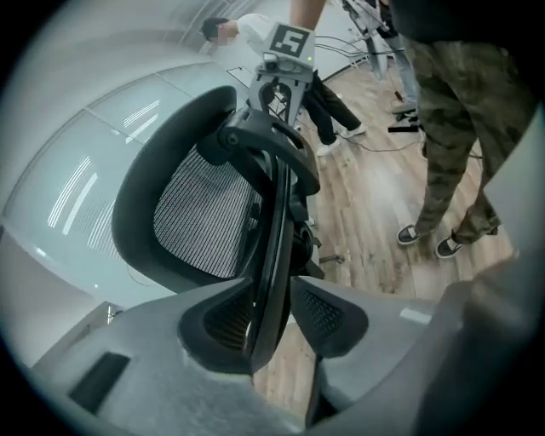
For this image, determine the depth of pixel (363, 123). Round it.
107cm.

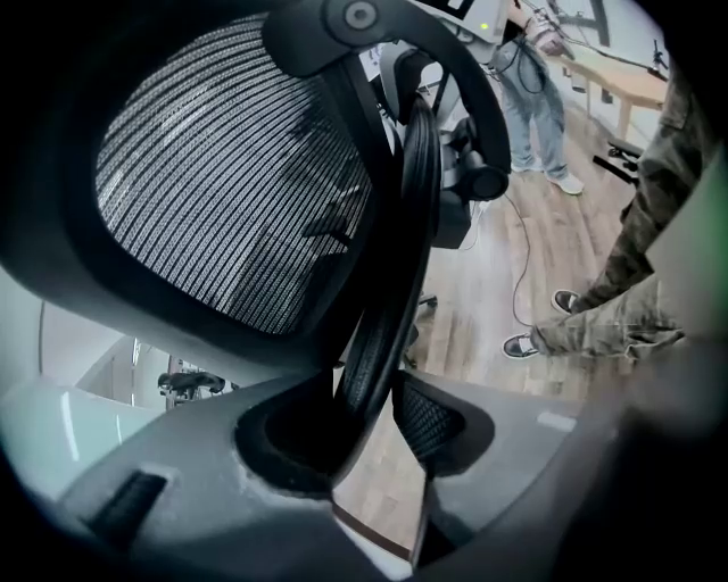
For this image, determine the depth of pixel (501, 368). Round it.
61cm.

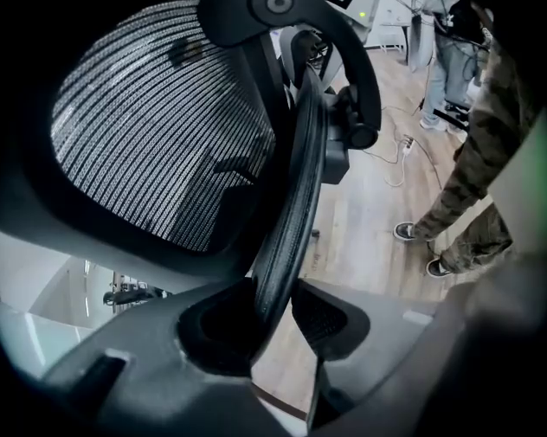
For this image, determine the depth of pixel (376, 292). Round it.
59cm.

